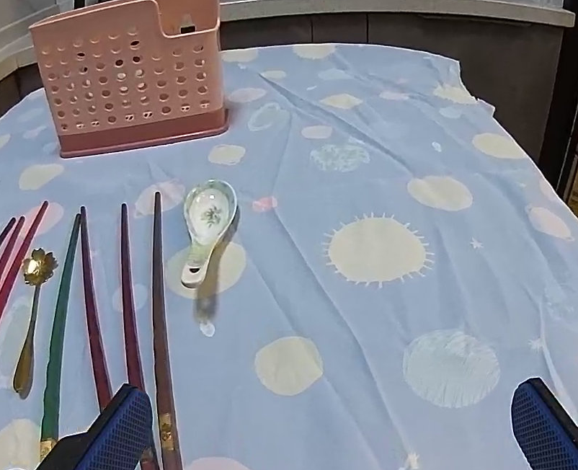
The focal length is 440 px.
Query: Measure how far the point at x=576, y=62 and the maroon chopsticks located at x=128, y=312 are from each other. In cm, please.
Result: 118.4
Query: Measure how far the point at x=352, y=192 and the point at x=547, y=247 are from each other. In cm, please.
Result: 14.7
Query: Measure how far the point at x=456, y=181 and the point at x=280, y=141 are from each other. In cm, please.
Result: 16.1
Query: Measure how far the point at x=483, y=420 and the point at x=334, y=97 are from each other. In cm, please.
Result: 39.4
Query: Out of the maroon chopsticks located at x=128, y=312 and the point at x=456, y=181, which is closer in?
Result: maroon chopsticks located at x=128, y=312
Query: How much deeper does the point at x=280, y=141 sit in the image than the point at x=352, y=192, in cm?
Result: 7.5
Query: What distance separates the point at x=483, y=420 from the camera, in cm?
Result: 17.6
